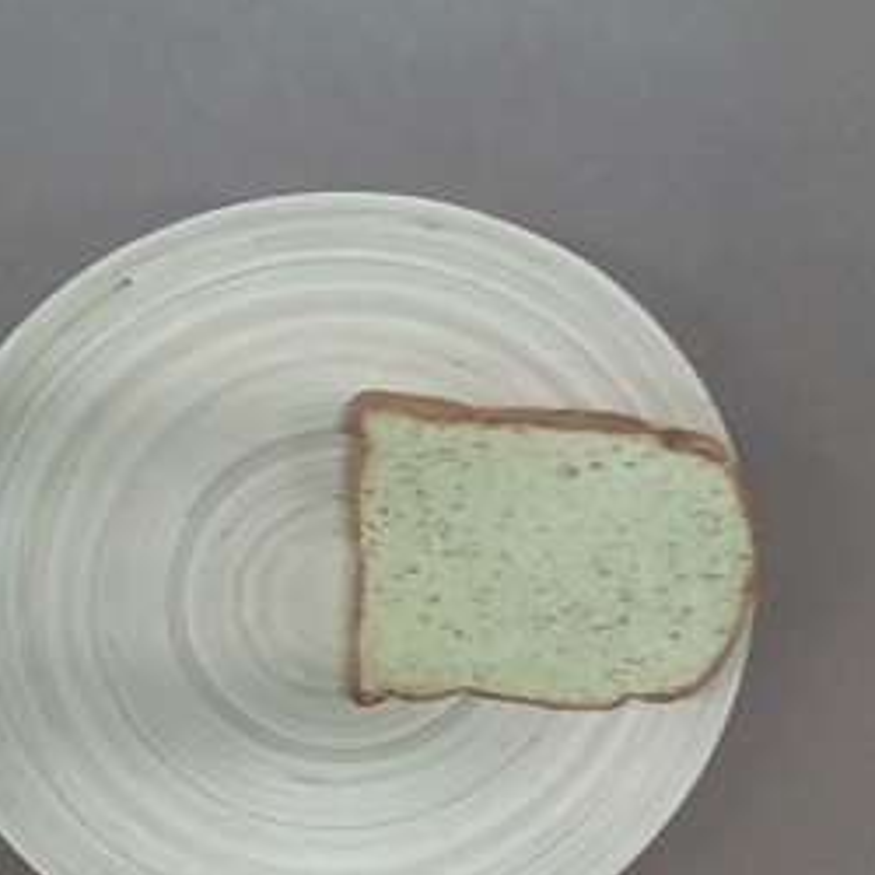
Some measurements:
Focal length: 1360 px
To pick up the bread, how wide is it across? [meters]
=> 0.142 m
What's the spatial distance between the plate @ [145, 638] and the bread @ [547, 554]? [meters]
=> 0.153 m
